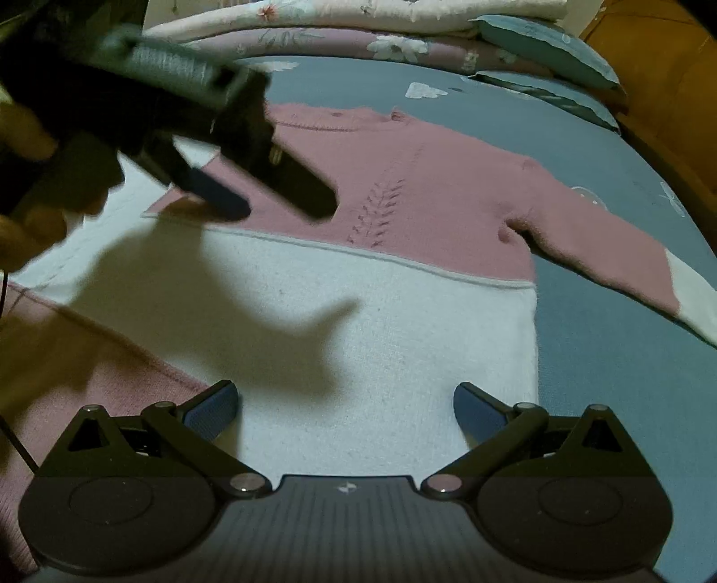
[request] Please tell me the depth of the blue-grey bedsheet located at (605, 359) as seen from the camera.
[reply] 0.159 meters
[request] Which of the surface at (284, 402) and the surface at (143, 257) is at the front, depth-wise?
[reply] the surface at (284, 402)
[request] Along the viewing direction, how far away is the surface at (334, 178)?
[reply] 0.252 meters
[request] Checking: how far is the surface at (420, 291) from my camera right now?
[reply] 0.179 meters
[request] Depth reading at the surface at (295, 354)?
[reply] 0.154 meters
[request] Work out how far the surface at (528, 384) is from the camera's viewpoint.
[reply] 0.139 meters
